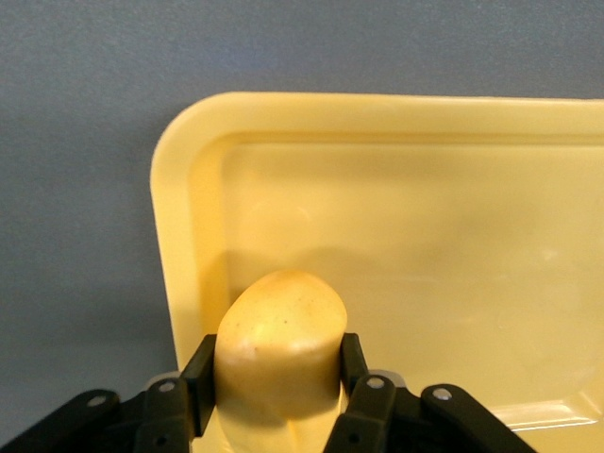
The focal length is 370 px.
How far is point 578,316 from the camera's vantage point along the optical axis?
0.770ft

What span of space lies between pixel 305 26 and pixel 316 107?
0.137 ft

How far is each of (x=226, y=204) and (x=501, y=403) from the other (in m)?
0.240

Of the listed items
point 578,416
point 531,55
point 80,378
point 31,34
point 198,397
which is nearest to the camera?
point 198,397

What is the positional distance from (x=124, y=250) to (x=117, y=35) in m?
0.098

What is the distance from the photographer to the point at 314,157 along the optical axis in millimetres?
171

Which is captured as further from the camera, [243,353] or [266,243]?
[266,243]

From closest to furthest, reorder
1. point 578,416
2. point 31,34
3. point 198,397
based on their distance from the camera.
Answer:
point 198,397 → point 31,34 → point 578,416

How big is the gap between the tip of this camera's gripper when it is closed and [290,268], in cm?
5.1

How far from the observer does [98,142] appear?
0.530 ft

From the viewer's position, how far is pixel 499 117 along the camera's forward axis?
0.503 feet

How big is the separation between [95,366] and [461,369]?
227mm

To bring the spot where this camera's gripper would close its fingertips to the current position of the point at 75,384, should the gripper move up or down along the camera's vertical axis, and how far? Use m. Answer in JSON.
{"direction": "down", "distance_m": 0.028}

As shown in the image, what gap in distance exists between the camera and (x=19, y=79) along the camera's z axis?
0.148m

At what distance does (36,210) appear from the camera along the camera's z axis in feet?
0.558

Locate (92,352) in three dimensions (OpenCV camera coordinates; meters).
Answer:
(-0.121, 0.069, 0.206)

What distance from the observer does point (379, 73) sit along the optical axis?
164 millimetres

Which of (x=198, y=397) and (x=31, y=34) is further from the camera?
(x=31, y=34)

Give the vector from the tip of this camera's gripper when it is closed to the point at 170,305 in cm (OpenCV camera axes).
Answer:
(-5.1, -2.8, 0.2)

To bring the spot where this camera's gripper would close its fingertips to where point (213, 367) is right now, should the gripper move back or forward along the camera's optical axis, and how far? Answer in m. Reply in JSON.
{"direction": "back", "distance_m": 0.023}

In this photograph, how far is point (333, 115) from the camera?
0.465 ft

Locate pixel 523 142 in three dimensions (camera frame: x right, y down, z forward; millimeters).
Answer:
(108, -43, 179)

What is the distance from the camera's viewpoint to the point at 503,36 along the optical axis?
0.537 ft

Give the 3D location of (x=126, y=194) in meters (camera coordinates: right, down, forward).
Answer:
(-0.084, -0.017, 0.172)

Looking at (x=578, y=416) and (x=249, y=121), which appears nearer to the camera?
(x=249, y=121)

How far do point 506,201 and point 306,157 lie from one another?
0.363 ft

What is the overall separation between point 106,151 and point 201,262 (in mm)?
66
